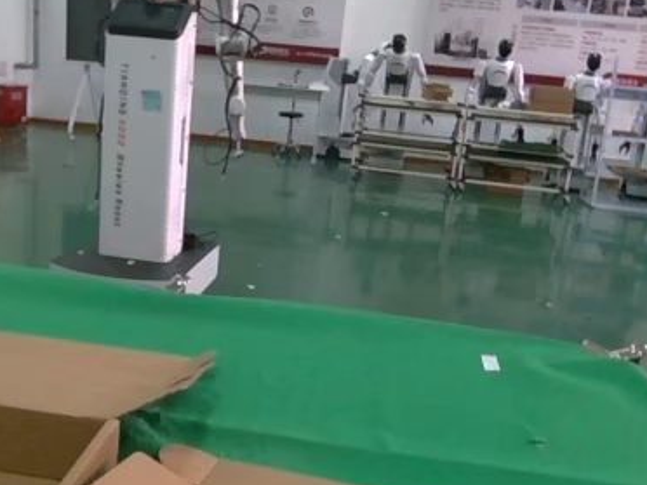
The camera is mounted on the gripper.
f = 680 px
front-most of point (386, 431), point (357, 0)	Point (386, 431)
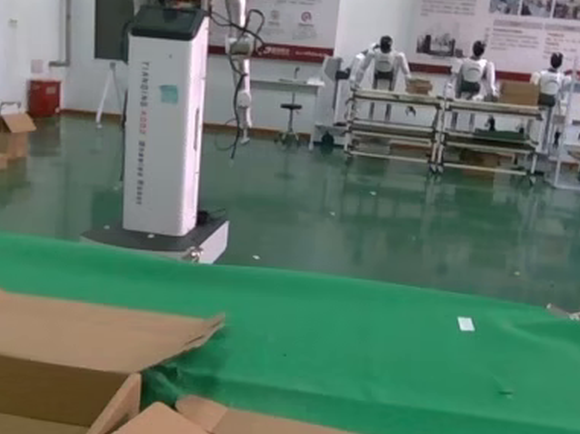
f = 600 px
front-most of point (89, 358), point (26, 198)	Point (89, 358)
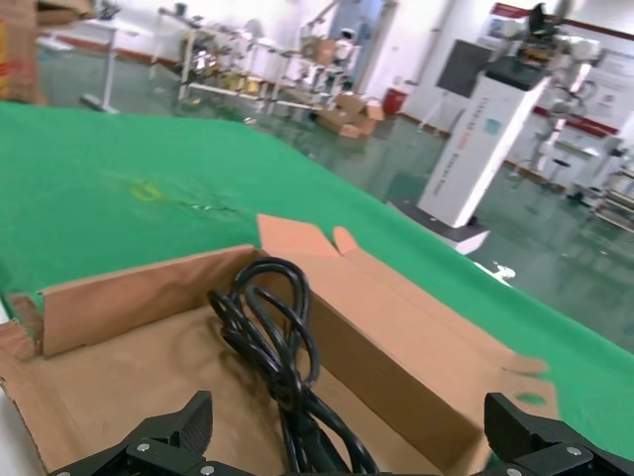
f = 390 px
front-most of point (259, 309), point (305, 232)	Point (259, 309)
